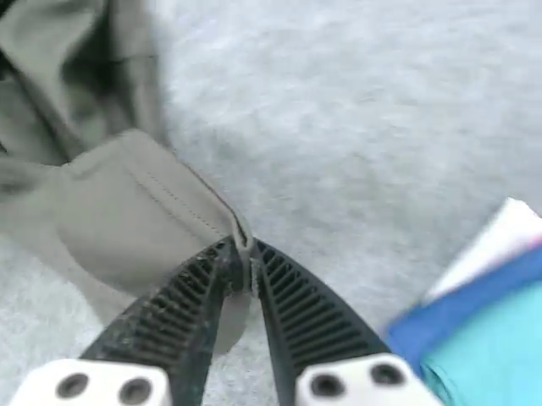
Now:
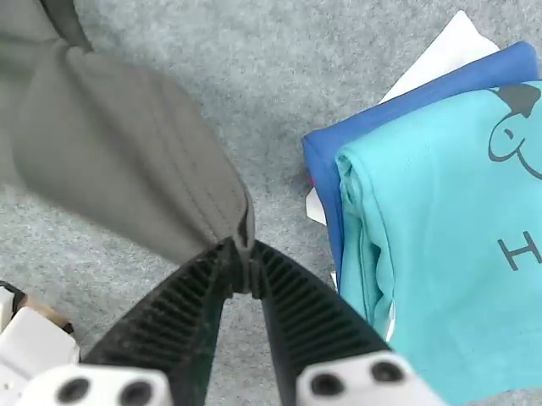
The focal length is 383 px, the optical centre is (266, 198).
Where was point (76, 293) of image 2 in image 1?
out of view
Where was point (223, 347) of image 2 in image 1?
out of view
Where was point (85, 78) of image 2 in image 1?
hidden
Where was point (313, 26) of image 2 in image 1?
[383, 218]
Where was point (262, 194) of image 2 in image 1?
hidden
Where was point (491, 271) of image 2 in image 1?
out of view
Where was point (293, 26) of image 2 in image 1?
[365, 220]
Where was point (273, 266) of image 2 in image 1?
on the gripper
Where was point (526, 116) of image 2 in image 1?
out of view
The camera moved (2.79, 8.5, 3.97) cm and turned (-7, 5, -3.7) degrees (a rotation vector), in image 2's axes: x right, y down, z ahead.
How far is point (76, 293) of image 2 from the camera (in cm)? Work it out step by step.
Match in image 1: out of view, so can't triangulate
Estimated depth ≈ 26.1 cm
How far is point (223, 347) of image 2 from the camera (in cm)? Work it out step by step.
Match in image 1: out of view, so can't triangulate
Estimated depth ≈ 29.1 cm
